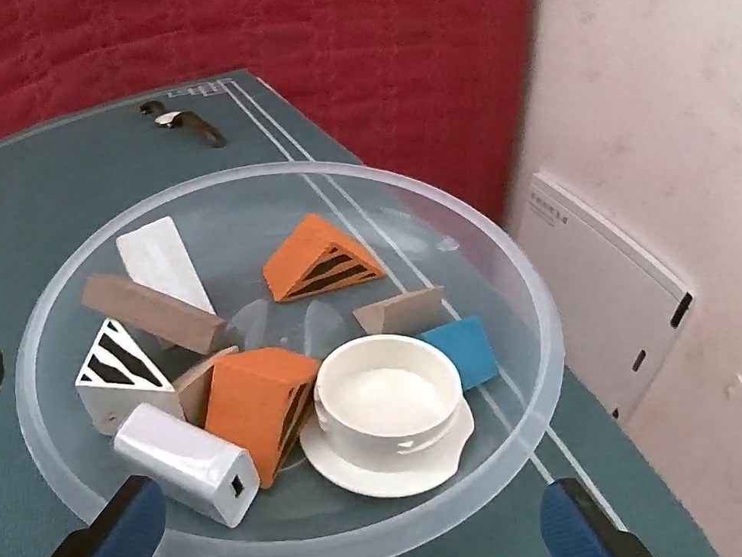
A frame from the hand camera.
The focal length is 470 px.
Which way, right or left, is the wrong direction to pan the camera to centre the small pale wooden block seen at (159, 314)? right
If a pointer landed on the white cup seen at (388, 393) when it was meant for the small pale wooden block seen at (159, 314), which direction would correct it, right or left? left
